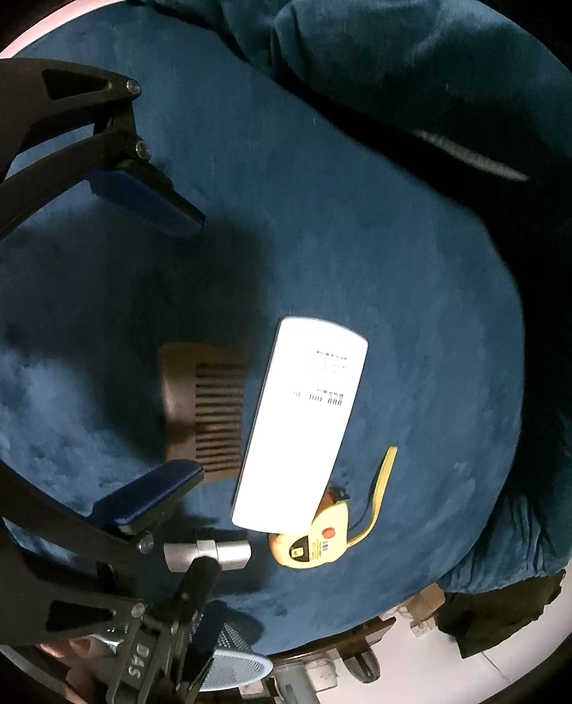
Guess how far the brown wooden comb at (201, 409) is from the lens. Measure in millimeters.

The distance from the camera to the brown wooden comb at (201, 409) comes out to 148 mm.

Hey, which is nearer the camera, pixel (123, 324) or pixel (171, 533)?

Comparing pixel (123, 324) with pixel (171, 533), the nearer to the camera is pixel (123, 324).

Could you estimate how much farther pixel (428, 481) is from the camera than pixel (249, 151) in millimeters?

Along the depth axis, pixel (428, 481) lies beyond pixel (249, 151) by 97 mm.

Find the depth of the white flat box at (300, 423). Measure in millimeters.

Along the camera's viewing axis, the white flat box at (300, 423) is 155 mm out.

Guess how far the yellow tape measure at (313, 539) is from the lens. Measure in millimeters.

Along the camera's viewing axis, the yellow tape measure at (313, 539) is 174 mm out.

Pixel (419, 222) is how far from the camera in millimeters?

From the viewpoint of this photo, pixel (419, 222) is 171 mm away.

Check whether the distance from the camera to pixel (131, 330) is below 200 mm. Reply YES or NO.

YES.

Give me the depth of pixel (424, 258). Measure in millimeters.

As far as I can tell, pixel (424, 258) is 177 mm from the camera.

